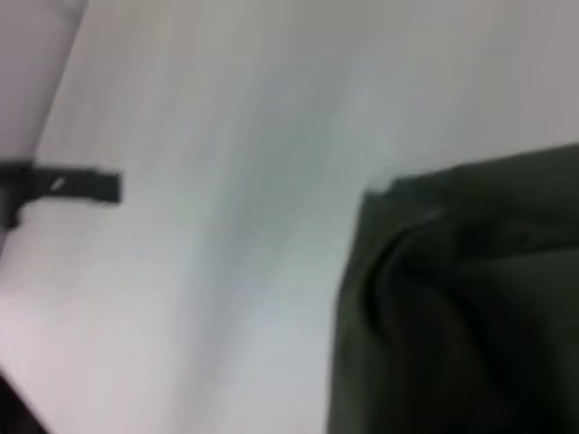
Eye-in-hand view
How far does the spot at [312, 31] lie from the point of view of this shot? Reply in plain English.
17.3 in.
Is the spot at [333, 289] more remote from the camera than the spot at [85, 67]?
nope
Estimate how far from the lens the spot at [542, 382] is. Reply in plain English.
The spot at [542, 382] sits about 10.9 in away.
